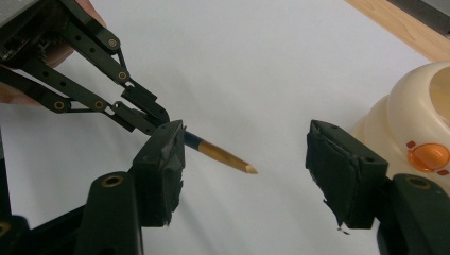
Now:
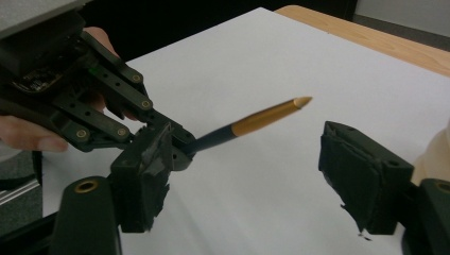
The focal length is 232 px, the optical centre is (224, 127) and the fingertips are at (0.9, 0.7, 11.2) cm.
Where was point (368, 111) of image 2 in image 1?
[334, 70]
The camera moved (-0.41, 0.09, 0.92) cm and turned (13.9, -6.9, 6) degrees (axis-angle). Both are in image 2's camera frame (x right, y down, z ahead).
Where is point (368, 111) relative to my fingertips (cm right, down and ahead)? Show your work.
Same point in image 1: (334, 70)
Lens distortion: small
Corrected for the turn = (334, 70) rotated by (-13.9, 6.9, -6) degrees = (362, 113)
Parallax in x = 362 - 368 = -6 px, too small to triangulate
Estimated depth ≈ 28.0 cm
Right of the camera ≈ 17.6 cm
Down from the camera ≈ -2.0 cm
From the fingertips = (right, down, depth) - fingertips = (17.6, -2.0, 28.0) - (0.9, 0.7, 11.2) = (16.7, -2.7, 16.8) cm
If I closed now, would that point be between the fingertips? no
